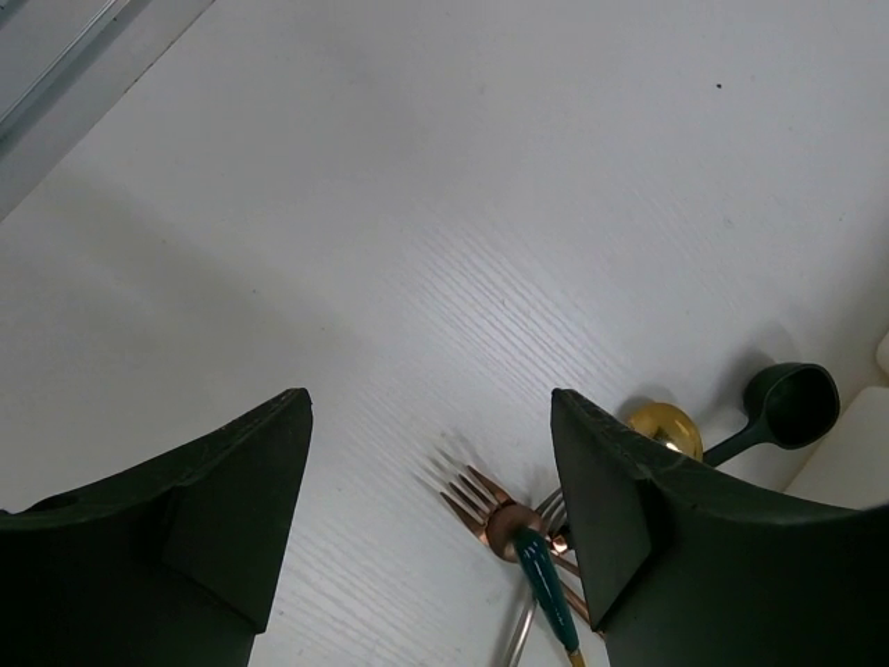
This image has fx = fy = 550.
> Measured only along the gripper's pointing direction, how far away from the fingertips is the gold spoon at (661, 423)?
Roughly 66 mm.
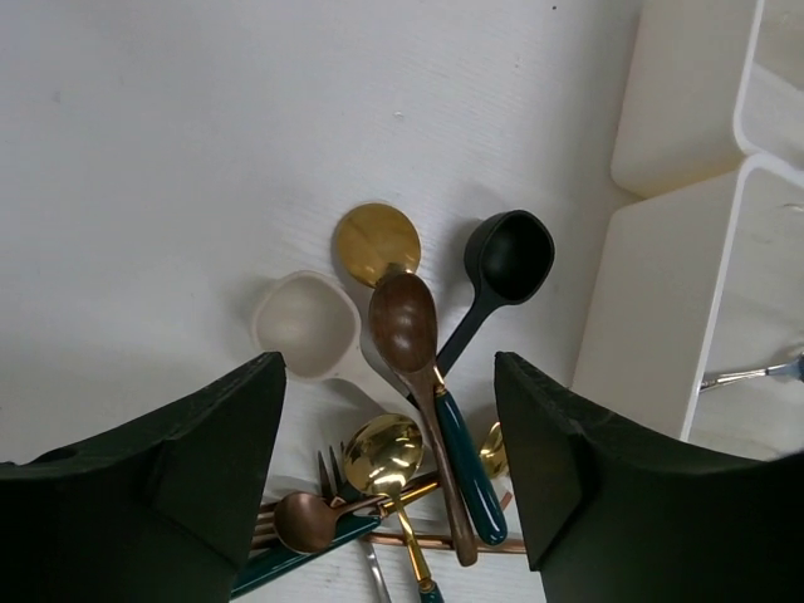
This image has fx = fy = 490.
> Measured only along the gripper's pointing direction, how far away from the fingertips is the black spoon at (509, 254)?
Roughly 105 mm.
